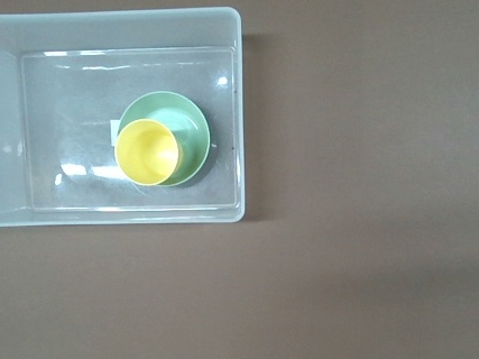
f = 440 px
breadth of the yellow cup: 0.075 m
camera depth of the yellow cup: 0.515 m
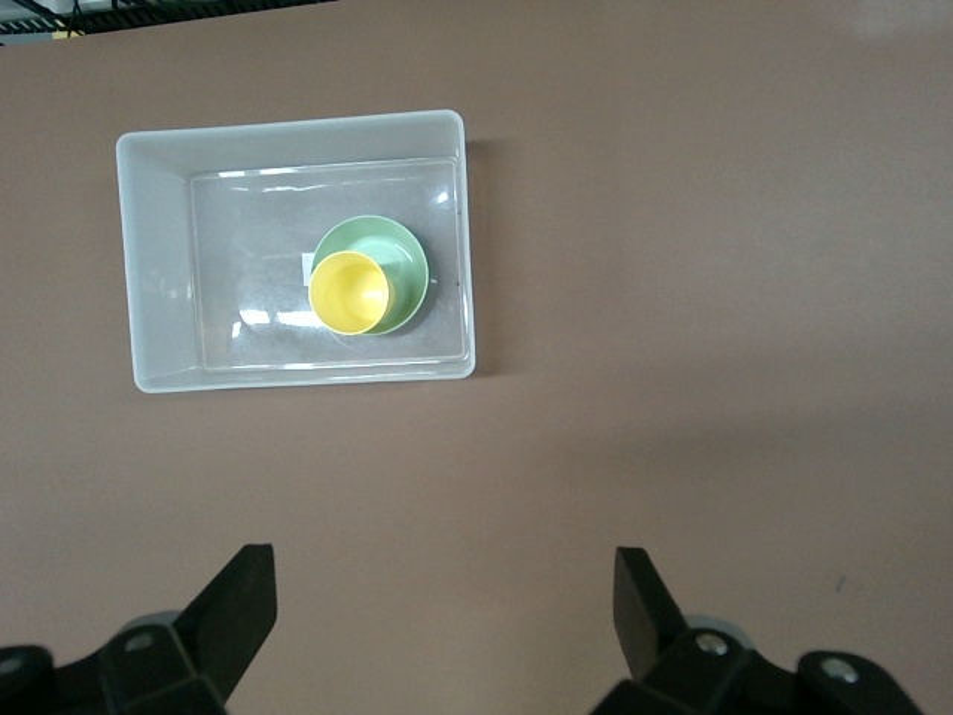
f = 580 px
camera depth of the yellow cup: 0.537 m
